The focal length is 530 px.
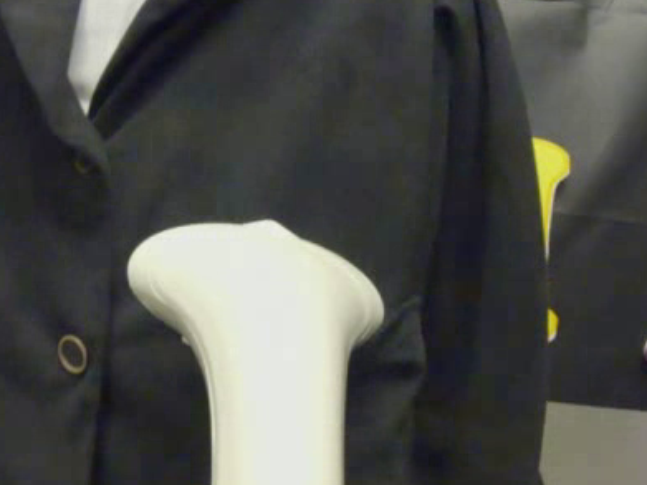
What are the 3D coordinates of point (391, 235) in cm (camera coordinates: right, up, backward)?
(3.4, 0.4, -26.7)

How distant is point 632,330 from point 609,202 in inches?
8.37

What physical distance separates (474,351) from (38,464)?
269mm

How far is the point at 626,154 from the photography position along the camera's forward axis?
0.665 meters

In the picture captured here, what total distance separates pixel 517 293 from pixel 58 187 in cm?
27.3

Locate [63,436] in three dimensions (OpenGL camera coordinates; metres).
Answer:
(-0.149, -0.123, -0.260)

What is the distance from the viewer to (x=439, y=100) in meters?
0.288

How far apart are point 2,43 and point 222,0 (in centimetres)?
16.1

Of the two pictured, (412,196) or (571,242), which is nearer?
(412,196)

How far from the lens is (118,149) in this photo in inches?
11.05

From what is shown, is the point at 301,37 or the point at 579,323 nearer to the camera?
the point at 301,37

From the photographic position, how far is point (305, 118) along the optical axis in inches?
10.91

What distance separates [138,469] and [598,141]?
715 millimetres

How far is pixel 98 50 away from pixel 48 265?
15.8 cm

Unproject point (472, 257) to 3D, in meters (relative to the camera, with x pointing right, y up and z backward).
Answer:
(0.085, -0.008, -0.296)

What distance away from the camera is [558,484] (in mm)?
279

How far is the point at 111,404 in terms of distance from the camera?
0.265m

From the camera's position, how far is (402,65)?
284mm

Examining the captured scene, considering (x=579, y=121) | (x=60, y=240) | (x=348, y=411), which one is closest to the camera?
(x=348, y=411)

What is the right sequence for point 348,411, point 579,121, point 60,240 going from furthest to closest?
point 579,121 > point 60,240 > point 348,411

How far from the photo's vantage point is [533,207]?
298mm

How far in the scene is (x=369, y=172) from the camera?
273 mm

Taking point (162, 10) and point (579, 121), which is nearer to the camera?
point (162, 10)
